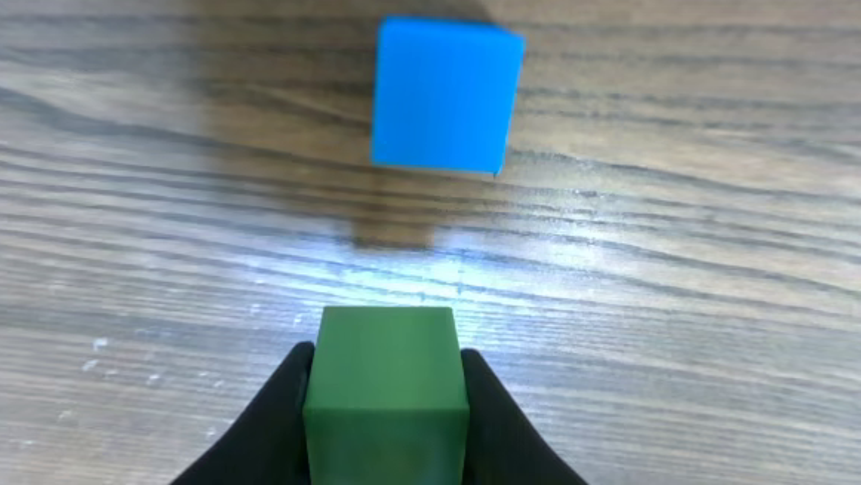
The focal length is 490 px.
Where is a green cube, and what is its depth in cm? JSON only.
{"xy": [384, 401], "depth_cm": 7.6}
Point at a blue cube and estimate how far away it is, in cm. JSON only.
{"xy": [448, 61], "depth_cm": 8.8}
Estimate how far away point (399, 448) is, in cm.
7.7
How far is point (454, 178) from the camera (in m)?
0.12
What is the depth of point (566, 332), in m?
0.15
